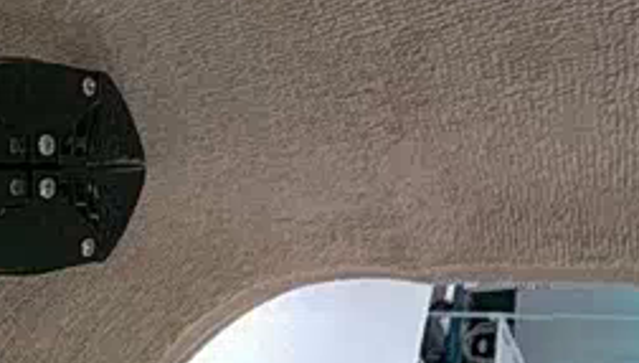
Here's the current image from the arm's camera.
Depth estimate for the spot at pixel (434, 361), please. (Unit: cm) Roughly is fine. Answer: 244 cm
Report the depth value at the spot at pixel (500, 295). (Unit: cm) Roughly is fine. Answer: 254 cm
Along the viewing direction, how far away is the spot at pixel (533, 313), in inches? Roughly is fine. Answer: 90 in
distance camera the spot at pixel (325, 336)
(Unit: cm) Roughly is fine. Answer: 35 cm
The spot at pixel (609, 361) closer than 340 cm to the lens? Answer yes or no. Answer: yes
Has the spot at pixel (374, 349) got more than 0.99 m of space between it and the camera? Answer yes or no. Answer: no
